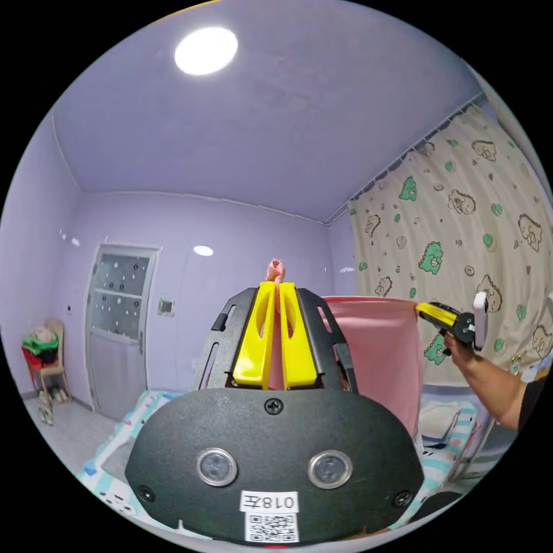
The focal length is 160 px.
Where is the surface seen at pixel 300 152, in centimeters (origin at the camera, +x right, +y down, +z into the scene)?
(21.5, -129.3, 131.2)

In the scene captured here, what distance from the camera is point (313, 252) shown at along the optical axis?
88.87 inches

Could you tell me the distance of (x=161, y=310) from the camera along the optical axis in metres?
1.472

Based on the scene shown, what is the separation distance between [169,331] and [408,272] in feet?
8.018

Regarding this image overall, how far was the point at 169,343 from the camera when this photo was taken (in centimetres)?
144.1

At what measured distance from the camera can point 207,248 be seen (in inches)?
69.08

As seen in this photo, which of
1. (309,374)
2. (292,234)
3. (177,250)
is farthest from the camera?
(292,234)

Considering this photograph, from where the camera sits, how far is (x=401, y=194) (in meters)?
1.195

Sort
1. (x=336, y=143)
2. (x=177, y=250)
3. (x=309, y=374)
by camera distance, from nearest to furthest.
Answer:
(x=309, y=374) → (x=336, y=143) → (x=177, y=250)

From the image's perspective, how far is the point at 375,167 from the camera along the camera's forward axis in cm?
134.2

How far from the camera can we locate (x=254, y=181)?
66.53 inches

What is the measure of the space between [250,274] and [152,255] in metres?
1.210

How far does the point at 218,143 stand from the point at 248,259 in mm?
1329

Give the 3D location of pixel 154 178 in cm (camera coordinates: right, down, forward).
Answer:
(-156.0, -128.5, 138.4)

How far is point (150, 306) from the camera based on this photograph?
4.715ft

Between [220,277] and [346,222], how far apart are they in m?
1.799

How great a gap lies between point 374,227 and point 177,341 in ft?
8.156

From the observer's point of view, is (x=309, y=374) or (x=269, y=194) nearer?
(x=309, y=374)

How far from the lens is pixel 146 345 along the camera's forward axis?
1.349 meters

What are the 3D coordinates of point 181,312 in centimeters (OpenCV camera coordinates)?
(-106.7, 33.1, 154.4)

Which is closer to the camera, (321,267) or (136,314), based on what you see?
(136,314)

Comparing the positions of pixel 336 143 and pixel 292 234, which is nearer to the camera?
pixel 336 143

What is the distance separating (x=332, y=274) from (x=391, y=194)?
1.340 metres
